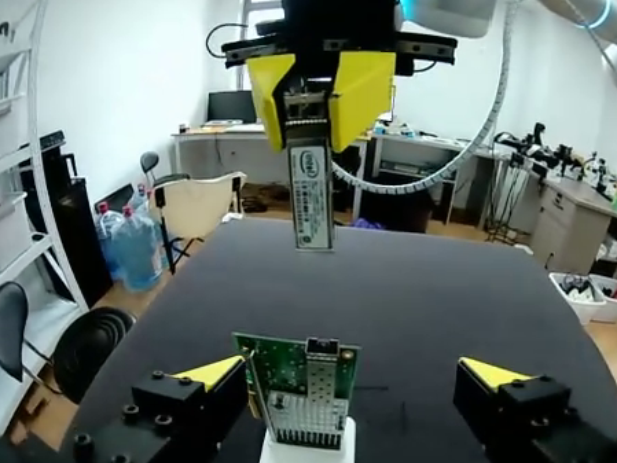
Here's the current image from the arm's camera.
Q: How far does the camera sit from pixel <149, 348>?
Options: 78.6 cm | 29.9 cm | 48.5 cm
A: 29.9 cm
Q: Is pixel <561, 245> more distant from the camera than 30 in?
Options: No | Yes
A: Yes
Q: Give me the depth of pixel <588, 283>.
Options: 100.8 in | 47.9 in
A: 47.9 in
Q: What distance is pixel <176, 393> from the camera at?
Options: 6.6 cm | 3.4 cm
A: 6.6 cm
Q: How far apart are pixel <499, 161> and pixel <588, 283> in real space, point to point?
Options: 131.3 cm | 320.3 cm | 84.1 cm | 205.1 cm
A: 131.3 cm
